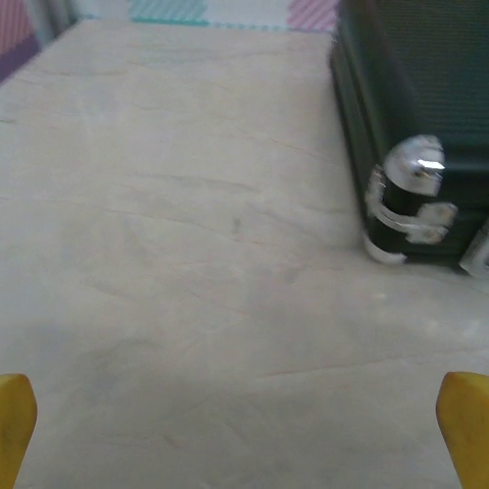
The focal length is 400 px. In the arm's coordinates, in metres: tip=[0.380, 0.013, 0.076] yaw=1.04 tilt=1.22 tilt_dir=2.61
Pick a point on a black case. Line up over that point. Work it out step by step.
Black case: at (448, 87)
Going straight down, the gripper lands at: (233, 469)
Error right in the image ≈ 0.094 m
Error up in the image ≈ 0.130 m
Image right, in the arm's axes = (cos(yaw), sin(yaw)) = (cos(1.04), sin(1.04)) = (0.506, 0.862)
Image up, in the arm's axes = (-sin(yaw), cos(yaw)) = (-0.862, 0.506)
Move = error right · image right + error up · image up = 0.094 · (0.506, 0.862) + 0.130 · (-0.862, 0.506) = (-0.064, 0.147) m
New position = tip + move = (0.380, 0.013) + (-0.064, 0.147) = (0.316, 0.160) m
Length of the move = √((-0.064)² + 0.147²) = 0.160 m
Lined up to begin with (within 0.02 m)? 0.160 ≥ 0.02, so no
